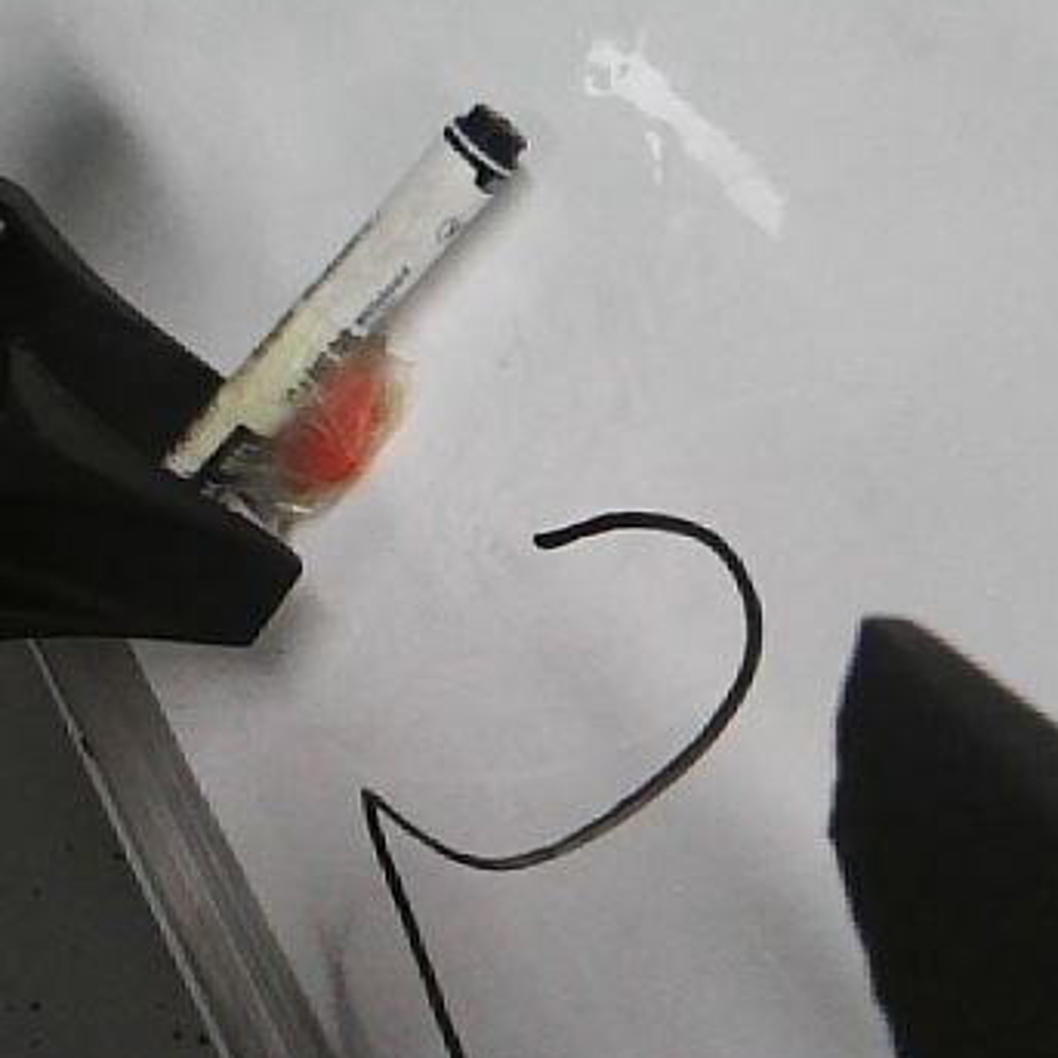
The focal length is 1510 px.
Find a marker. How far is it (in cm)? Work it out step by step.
Location: (445, 189)
Opposite edges: (319, 278), (377, 328)
Apparent span = √((377 − 319)² + (328 − 278)²) = 77 px
Real span ≈ 1.5 cm
Distance = focal length × real span ÷ apparent span = 1510 × 1.5 ÷ 77 = 29.4 cm
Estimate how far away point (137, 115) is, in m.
0.38
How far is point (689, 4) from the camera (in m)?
0.29
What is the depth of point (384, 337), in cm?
31.6
